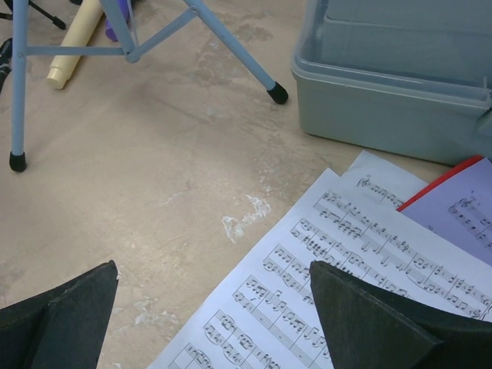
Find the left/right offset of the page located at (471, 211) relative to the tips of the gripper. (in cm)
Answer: right by 25.4
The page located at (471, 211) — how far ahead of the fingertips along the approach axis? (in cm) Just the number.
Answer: 13.9
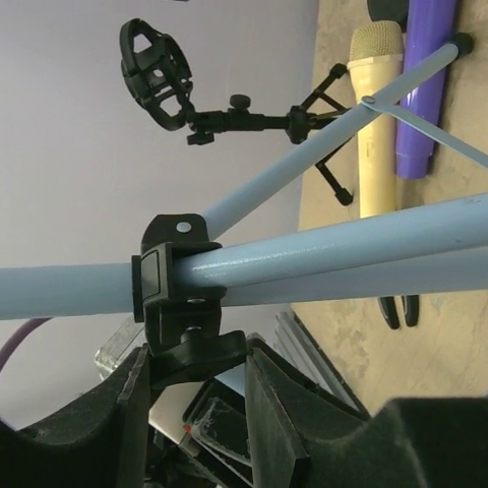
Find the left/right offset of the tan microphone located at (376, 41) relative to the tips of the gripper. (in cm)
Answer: right by 15.3
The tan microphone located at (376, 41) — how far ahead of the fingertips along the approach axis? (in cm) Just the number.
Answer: 31.2
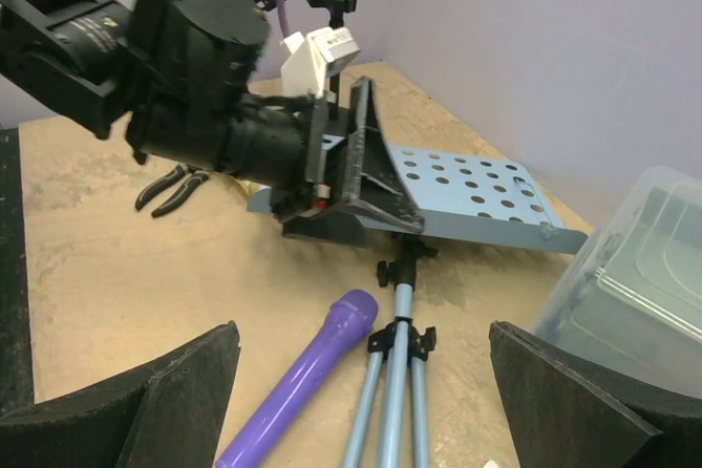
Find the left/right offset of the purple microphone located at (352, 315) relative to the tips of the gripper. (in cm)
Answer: left by 1.5
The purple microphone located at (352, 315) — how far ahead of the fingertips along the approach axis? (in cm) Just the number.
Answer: 19.7
